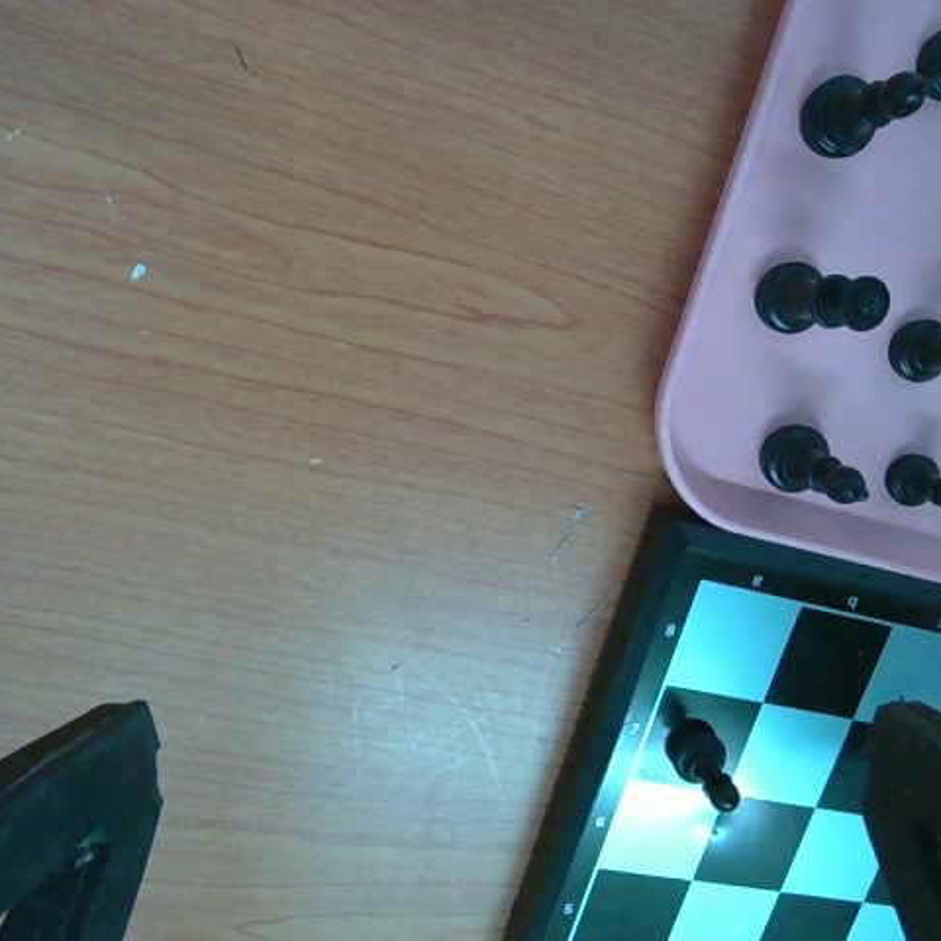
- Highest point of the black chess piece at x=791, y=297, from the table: 4.2 cm
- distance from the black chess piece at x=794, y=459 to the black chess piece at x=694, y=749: 8.7 cm
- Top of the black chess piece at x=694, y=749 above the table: 3.8 cm
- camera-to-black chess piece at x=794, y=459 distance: 21.2 cm
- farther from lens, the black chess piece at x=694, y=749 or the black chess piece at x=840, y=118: the black chess piece at x=694, y=749
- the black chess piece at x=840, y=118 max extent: 2.9 cm
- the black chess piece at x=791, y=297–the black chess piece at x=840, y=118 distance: 4.4 cm
